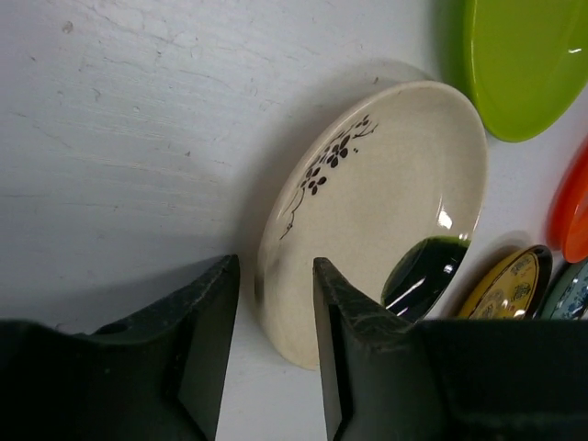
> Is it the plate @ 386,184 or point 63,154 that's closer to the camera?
point 63,154
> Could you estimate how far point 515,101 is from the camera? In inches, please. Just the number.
8.1
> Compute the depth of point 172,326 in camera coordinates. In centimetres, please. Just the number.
7.6
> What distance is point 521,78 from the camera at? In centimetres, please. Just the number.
20.4
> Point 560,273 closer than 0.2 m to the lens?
nope
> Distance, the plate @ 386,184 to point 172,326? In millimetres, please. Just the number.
135
